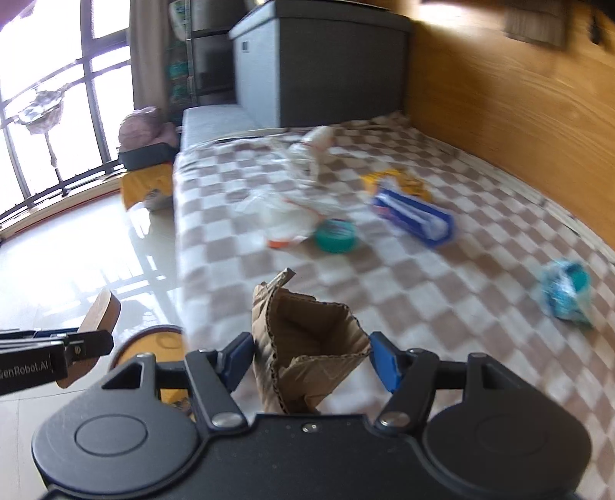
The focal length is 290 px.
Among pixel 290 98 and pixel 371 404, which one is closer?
pixel 371 404

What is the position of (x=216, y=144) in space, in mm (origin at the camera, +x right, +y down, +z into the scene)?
(-216, -270, 559)

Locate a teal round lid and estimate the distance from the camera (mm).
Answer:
(336, 237), 318 mm

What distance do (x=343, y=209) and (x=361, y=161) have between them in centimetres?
18.6

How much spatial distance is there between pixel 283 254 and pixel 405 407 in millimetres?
265

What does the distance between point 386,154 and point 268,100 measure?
32.7cm

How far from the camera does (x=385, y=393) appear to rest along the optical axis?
0.656ft

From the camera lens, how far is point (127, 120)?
1.066 meters

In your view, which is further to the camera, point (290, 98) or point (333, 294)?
point (290, 98)

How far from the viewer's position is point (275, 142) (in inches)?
18.08

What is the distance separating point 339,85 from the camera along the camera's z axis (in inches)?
22.97

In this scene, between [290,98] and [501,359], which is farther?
[290,98]

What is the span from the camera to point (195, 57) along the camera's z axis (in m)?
0.934

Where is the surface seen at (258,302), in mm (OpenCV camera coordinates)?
(-27, 17, 137)

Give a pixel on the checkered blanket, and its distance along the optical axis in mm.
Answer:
[441,277], 295 mm

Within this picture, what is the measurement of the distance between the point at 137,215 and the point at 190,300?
1.492 m

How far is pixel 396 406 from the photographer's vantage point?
61 millimetres

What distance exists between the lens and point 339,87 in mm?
587

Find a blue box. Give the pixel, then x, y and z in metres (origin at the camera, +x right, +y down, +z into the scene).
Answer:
[413, 217], at (0.116, -0.059, 0.319)

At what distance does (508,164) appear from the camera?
0.461 meters

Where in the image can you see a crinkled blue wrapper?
(567,292)
